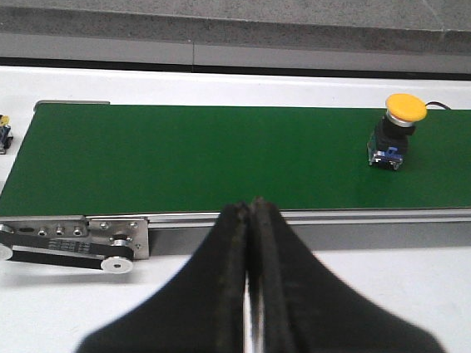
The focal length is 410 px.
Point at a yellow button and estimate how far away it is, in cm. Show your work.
Position in the image: (405, 107)
Endpoints: (387, 107), (425, 107)
Apparent size = 425 - 387 = 38 px
True size: about 3.7 cm
Distance from the camera = focal length * true size / apparent size = 410 * 3.7 / 38 = 39.9 cm
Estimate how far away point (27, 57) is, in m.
0.603
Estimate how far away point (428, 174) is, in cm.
42.5
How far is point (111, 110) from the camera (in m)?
0.451
